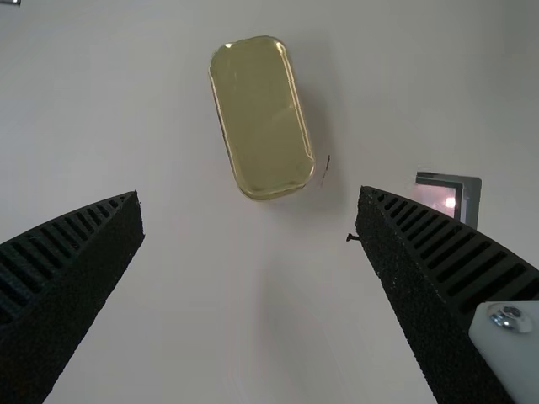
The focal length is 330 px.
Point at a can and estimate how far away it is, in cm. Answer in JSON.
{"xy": [262, 118], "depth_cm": 20.2}
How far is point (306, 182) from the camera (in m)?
0.205
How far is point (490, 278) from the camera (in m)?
0.071
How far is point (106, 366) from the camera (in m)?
0.250
